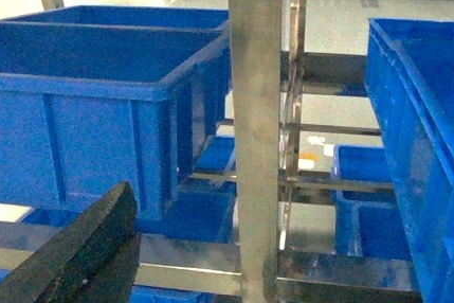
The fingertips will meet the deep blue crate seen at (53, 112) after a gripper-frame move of 25 cm to the left, 18 cm down and 32 cm forward.
